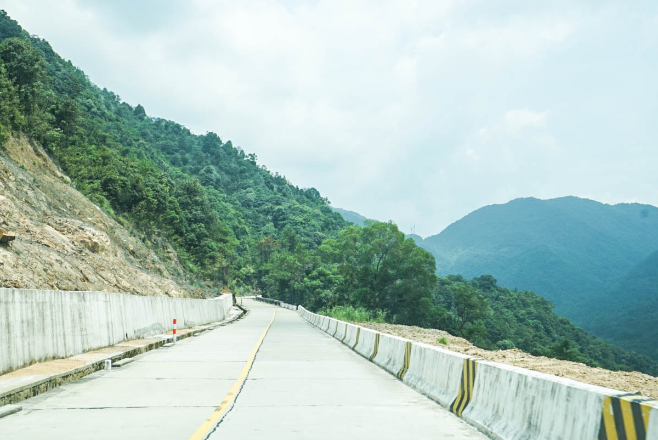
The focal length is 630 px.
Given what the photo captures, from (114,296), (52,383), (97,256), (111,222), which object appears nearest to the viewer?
(52,383)

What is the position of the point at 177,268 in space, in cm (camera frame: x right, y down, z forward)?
(-1478, 472, 6081)

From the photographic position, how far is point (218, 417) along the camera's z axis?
8.52 metres

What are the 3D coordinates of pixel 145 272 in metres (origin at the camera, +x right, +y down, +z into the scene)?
(-12.18, 3.51, 41.34)

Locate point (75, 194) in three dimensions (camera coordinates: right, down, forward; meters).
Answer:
(-16.83, -1.70, 41.22)

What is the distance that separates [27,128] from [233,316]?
2108 cm

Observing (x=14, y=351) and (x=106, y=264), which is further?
(x=106, y=264)

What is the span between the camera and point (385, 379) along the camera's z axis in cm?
1374

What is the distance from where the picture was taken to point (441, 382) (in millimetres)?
10869

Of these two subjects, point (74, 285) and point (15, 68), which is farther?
point (15, 68)

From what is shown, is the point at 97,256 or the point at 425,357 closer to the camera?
the point at 425,357

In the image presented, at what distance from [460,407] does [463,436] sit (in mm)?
1490

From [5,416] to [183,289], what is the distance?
42.8m

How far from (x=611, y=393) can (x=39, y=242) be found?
27945 mm

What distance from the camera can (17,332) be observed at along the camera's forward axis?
38.2ft

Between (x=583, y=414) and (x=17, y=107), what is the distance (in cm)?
4378

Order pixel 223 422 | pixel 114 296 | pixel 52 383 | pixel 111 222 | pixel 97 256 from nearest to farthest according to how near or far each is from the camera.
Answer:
1. pixel 223 422
2. pixel 52 383
3. pixel 114 296
4. pixel 97 256
5. pixel 111 222

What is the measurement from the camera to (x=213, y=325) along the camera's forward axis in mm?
36416

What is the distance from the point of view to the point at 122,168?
6442 cm

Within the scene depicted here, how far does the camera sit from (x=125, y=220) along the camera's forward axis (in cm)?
5418

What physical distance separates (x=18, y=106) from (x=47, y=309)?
34226 mm

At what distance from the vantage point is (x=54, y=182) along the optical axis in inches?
1573

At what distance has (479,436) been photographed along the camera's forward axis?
7.81 metres
